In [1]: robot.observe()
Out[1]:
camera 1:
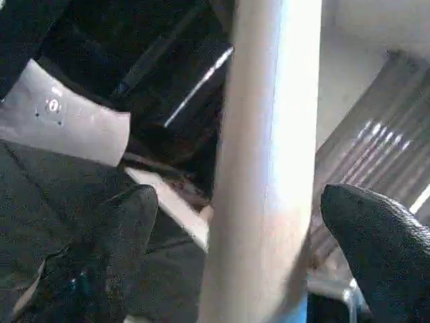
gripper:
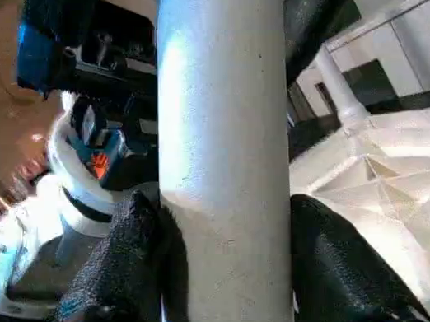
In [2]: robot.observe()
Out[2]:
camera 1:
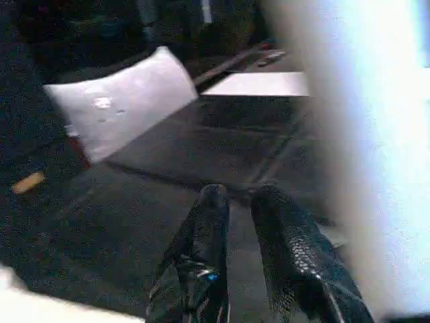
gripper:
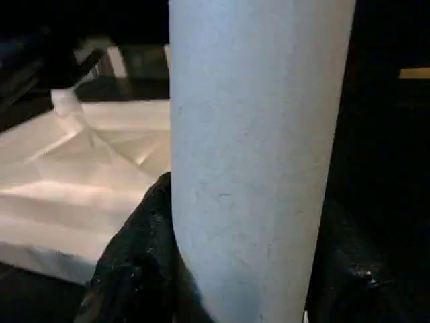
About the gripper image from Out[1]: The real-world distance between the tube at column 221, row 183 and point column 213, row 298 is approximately 3.1 centimeters.
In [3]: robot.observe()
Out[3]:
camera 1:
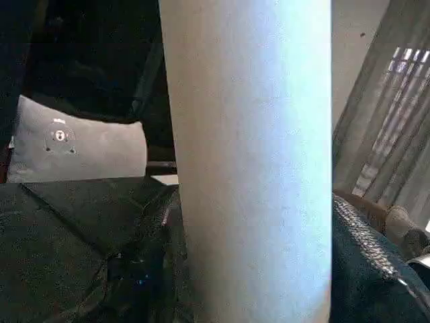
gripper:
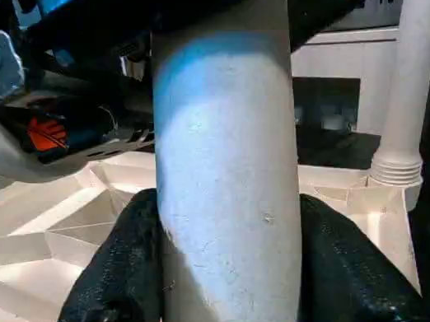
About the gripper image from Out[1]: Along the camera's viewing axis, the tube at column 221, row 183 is 8.9 centimeters out.
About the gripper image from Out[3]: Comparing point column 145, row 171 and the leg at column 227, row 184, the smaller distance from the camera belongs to the leg at column 227, row 184.
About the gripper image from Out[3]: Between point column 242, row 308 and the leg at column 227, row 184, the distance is 3.1 centimeters.
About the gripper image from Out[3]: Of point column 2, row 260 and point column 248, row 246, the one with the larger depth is point column 2, row 260.
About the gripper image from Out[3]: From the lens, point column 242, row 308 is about 7.9 centimeters away.
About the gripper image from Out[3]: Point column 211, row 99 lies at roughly 8.3 centimeters from the camera.
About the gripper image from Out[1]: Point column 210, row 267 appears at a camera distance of 8.7 centimeters.
